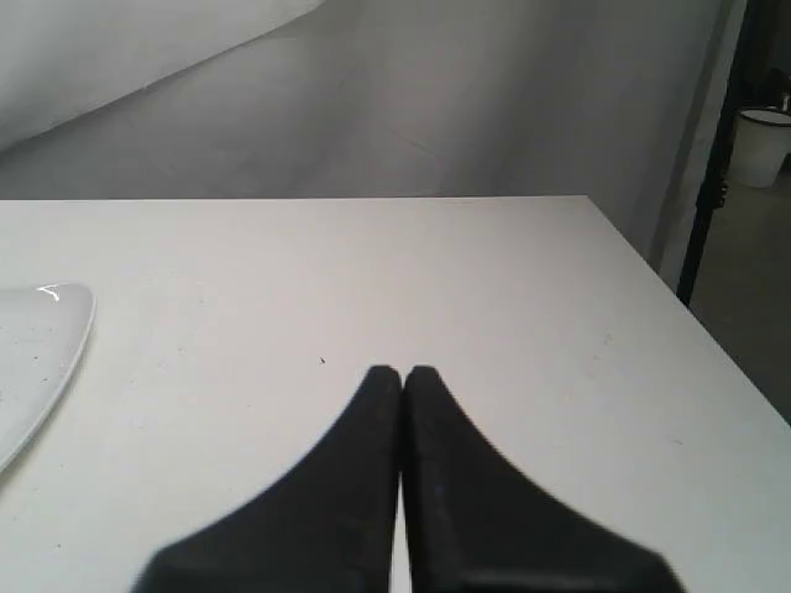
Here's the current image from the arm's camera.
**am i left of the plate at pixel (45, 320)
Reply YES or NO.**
NO

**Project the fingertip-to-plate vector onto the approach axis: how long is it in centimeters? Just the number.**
31.6

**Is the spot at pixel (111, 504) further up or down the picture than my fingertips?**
down

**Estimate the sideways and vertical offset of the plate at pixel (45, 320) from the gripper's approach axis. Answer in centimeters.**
left: 25.6 / down: 11.9

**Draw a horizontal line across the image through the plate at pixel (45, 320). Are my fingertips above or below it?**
below

